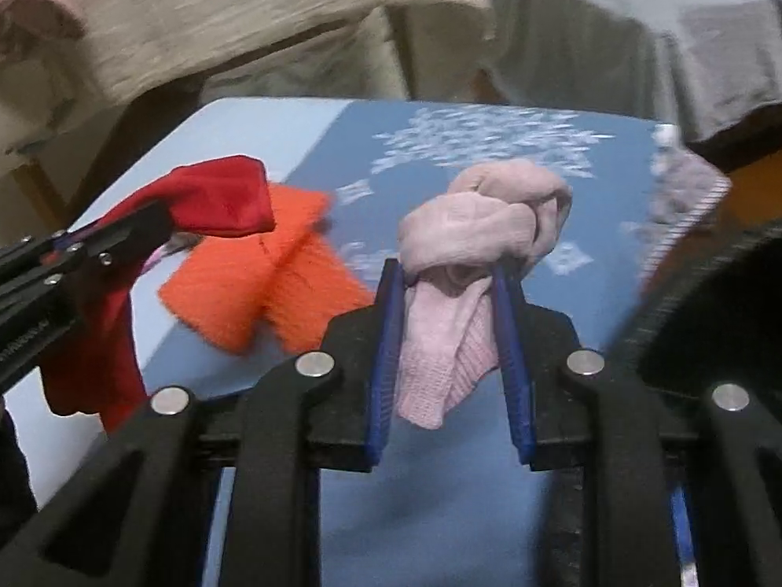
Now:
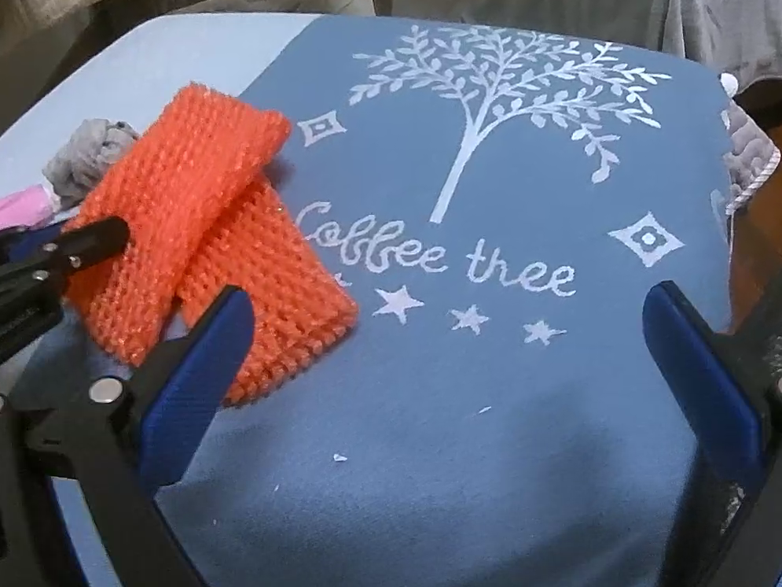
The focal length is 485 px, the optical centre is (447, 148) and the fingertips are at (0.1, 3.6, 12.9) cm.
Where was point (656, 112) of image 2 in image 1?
[594, 165]
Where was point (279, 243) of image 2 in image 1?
[329, 269]
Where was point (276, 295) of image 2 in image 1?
[329, 305]
